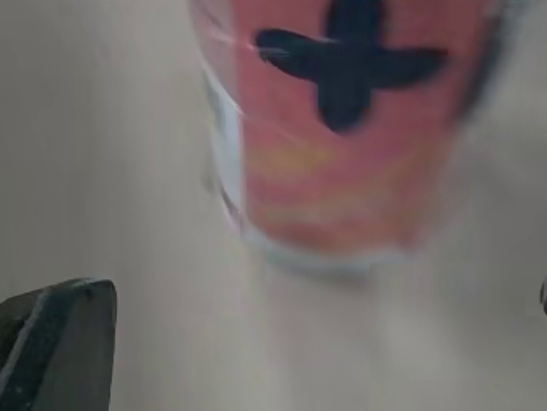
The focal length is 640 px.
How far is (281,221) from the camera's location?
0.482 feet

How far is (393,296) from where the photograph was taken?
14.8 cm

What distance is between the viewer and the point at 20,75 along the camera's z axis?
179mm

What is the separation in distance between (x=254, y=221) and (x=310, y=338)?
31 millimetres

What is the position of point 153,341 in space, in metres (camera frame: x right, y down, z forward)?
(-0.027, 0.031, 0.141)

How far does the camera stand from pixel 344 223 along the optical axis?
14.2 cm

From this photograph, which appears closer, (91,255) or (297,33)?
(297,33)

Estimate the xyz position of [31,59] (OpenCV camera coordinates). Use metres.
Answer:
(-0.069, -0.041, 0.182)

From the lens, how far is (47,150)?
0.545 feet

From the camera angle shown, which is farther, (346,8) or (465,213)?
(465,213)

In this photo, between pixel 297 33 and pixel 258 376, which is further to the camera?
pixel 258 376

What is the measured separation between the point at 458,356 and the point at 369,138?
0.06 meters

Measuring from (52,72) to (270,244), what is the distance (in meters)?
0.08

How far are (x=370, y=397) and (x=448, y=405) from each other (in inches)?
0.66

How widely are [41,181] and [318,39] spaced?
9.5 cm

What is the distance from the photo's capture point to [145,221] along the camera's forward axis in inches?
6.17

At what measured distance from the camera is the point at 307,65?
3.96 inches

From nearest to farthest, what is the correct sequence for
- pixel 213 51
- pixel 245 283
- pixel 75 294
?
pixel 75 294
pixel 213 51
pixel 245 283

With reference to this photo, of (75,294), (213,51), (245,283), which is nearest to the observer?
(75,294)

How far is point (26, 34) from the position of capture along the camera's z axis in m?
0.19

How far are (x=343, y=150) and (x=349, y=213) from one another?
0.99 inches

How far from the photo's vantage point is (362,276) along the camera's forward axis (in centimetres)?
15.1

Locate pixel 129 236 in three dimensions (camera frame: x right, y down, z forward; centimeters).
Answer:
(-3.5, 0.8, 15.5)
